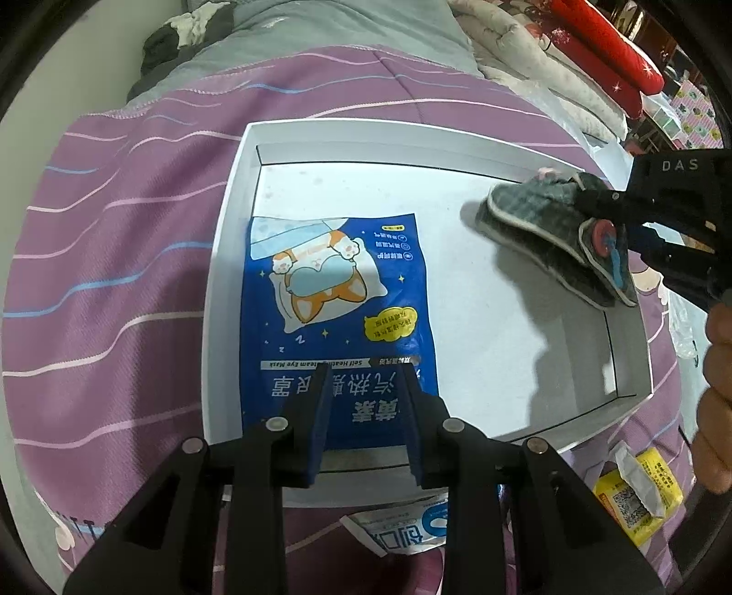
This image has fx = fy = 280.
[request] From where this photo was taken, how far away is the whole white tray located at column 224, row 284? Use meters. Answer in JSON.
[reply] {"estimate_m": 0.114}
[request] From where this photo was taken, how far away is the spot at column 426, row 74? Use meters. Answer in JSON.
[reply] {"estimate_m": 0.204}
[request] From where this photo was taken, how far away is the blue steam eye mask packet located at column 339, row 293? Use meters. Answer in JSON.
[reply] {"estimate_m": 0.140}
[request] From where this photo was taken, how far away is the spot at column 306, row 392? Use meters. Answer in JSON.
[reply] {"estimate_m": 0.095}
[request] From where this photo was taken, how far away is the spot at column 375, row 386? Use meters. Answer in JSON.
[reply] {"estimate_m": 0.128}
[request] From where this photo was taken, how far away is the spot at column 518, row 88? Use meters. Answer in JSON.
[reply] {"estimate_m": 0.316}
